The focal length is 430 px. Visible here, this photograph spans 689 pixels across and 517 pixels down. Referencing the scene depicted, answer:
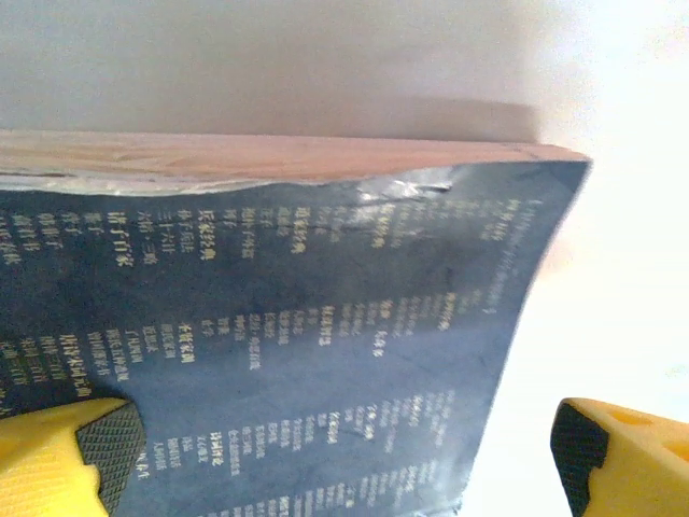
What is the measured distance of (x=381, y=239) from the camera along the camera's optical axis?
0.088 meters

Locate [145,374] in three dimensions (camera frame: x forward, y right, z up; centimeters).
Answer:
(8.8, -4.0, -2.3)

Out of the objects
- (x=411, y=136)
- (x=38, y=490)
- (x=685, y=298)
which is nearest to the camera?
(x=38, y=490)

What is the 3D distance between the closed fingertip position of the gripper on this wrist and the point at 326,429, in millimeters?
19

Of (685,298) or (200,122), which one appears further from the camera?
(685,298)

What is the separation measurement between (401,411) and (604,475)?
5.0cm

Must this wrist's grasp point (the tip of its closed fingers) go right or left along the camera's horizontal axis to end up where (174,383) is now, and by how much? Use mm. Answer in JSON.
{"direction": "left", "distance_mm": 36}

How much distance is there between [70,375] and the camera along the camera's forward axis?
83mm

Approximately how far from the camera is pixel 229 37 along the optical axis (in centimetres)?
7.3

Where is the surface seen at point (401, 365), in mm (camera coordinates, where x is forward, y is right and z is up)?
(108, 16, -26)

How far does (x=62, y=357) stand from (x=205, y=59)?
61 millimetres

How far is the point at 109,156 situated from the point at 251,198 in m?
0.024

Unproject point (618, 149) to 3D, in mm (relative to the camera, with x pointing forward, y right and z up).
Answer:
(111, 74, 30)

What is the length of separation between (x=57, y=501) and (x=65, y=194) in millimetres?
53

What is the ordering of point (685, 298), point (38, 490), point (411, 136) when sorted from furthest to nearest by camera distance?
point (685, 298)
point (411, 136)
point (38, 490)

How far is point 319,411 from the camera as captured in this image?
0.350 ft

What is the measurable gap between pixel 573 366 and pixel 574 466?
0.069 meters

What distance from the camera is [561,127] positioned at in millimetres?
102

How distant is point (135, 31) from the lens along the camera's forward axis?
0.068 metres

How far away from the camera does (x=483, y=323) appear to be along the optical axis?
0.111 meters

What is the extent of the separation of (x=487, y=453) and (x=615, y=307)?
0.223 feet

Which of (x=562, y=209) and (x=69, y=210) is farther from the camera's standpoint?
(x=562, y=209)

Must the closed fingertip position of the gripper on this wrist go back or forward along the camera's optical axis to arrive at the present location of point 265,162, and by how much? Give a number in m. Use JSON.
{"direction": "back", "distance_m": 0.018}

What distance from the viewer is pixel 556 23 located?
9.0cm

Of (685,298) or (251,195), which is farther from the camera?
(685,298)

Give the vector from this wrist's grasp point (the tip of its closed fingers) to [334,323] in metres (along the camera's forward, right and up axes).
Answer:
(0.002, -0.002, 0.020)

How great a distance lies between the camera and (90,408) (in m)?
0.083
